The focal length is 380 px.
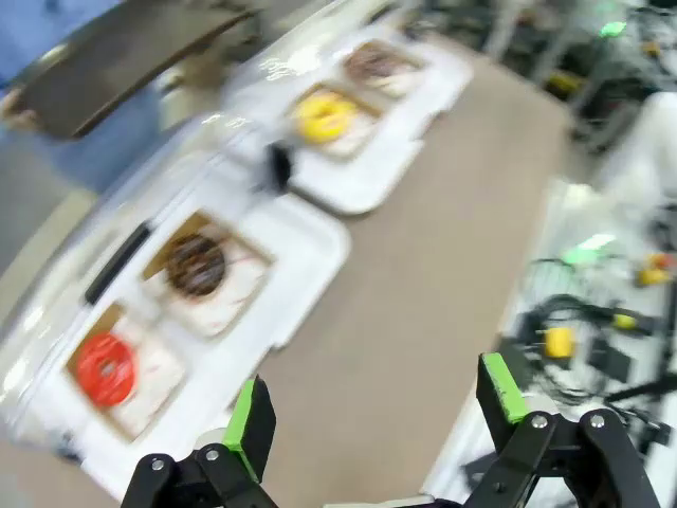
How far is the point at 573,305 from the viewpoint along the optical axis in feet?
2.309

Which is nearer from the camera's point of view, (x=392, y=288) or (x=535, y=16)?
(x=392, y=288)

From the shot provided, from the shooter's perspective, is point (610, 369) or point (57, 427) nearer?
point (57, 427)

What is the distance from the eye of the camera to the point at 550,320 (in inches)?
26.90

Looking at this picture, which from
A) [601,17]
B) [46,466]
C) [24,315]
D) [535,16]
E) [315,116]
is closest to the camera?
[24,315]

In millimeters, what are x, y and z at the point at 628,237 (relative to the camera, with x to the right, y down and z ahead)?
(635, -48, 666)

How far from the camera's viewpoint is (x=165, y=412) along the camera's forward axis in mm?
415

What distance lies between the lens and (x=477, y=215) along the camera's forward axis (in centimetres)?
59.5

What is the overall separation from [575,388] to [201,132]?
0.789 m

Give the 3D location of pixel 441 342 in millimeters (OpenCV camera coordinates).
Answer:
(143, 114, 506)

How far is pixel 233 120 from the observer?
15.94 inches

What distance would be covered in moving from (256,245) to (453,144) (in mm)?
397

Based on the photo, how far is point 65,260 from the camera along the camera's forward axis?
1.057 feet

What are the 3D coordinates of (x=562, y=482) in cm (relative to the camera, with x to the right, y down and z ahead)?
(43.4, 43.0, 56.2)

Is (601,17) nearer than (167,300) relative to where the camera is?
No

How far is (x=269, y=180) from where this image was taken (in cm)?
51.1

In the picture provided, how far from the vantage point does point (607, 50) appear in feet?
4.527

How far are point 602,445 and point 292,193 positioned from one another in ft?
1.732

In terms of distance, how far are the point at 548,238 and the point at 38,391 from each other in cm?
99.6

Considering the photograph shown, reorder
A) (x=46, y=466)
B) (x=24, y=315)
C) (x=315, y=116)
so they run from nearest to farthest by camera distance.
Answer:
1. (x=24, y=315)
2. (x=46, y=466)
3. (x=315, y=116)

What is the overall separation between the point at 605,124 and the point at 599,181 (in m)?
0.360

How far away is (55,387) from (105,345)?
110 mm

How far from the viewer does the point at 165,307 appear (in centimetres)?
47.2
